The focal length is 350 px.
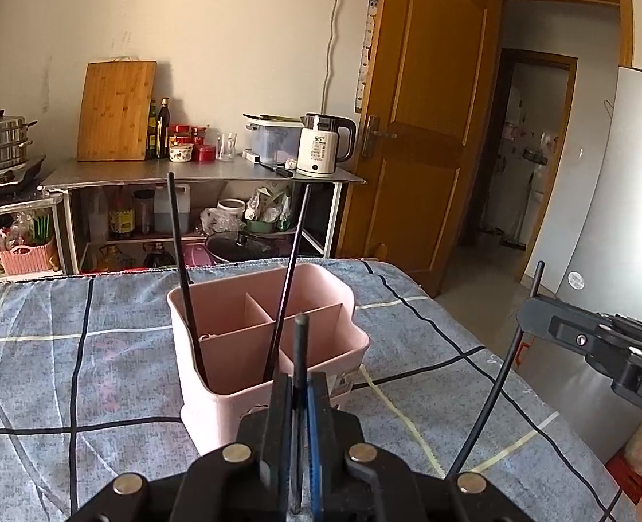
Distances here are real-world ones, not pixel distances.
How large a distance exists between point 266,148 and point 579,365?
1.39 meters

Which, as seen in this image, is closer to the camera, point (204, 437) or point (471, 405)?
point (204, 437)

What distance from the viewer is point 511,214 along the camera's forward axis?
355.8 centimetres

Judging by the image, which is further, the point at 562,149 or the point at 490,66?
the point at 562,149

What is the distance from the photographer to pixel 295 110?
159.2 centimetres

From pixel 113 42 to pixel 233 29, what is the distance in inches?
20.63

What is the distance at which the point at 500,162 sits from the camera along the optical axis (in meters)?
3.18

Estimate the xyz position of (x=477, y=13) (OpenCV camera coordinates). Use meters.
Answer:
(0.815, -1.279, 1.346)

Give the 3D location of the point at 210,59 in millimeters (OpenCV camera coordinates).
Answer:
(-464, -894, 1315)

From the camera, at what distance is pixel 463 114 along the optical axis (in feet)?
5.25

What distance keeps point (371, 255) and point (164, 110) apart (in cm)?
117.4

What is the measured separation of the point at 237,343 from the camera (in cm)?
25.6

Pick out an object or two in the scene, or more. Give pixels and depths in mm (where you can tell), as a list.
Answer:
- pink divided caddy (211, 414): 221 mm
- wooden door (423, 127): 1530 mm
- metal shelf (199, 173): 1182 mm
- black chopstick (301, 345)

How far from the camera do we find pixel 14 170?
0.84 meters

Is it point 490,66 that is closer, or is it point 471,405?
point 471,405

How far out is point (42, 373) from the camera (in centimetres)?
28.9

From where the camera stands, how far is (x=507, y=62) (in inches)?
102.82

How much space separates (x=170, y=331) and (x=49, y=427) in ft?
0.65
